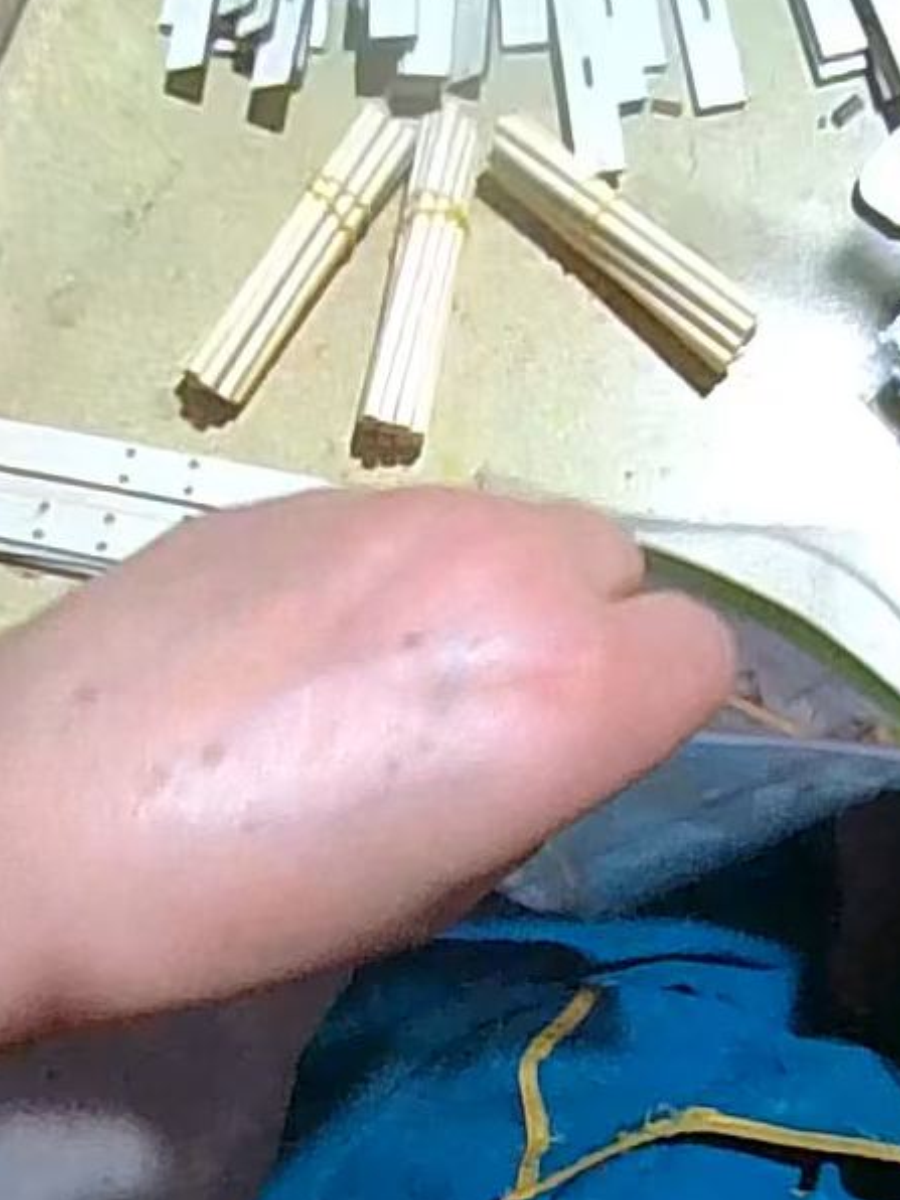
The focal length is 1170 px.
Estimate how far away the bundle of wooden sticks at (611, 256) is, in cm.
36.0
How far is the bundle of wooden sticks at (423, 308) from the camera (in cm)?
36.2
